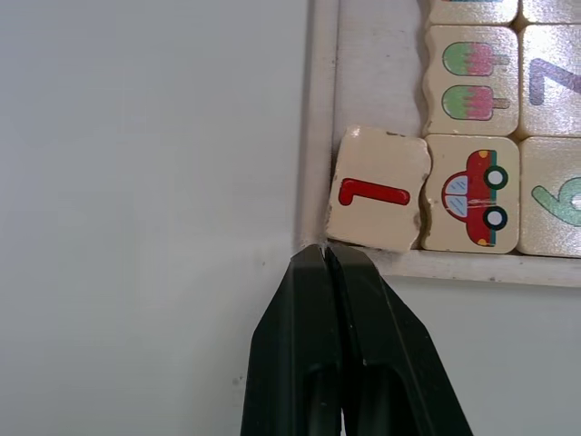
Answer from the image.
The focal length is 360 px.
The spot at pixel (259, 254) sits 4.4 in from the camera.
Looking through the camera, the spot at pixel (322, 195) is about 4.3 in away.
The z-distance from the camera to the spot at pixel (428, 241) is 4.1 in.
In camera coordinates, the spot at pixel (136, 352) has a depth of 4.3 in.
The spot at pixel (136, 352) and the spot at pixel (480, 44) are 5.6 in apart.
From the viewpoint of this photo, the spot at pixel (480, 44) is 4.3 in away.
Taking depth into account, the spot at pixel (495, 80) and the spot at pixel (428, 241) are 2.1 in apart.
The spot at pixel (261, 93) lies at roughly 4.6 in from the camera.
